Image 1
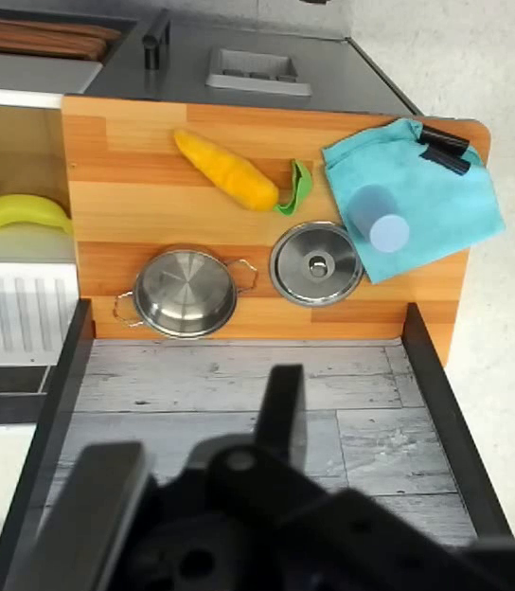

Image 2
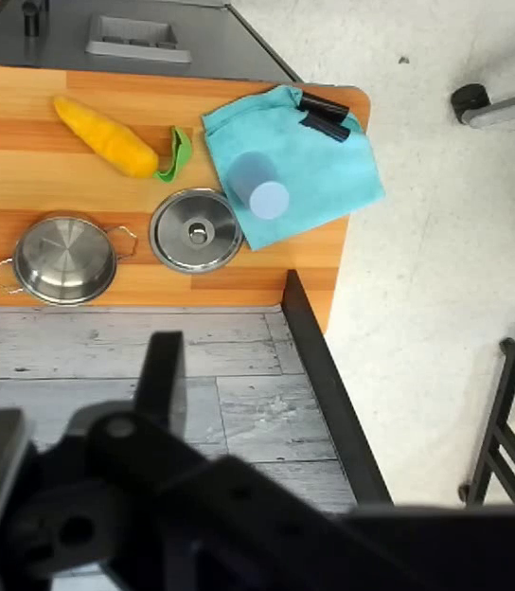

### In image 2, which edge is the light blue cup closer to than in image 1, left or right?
Left.

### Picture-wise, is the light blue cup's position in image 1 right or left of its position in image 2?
Right.

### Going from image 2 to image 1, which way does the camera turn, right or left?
Left.

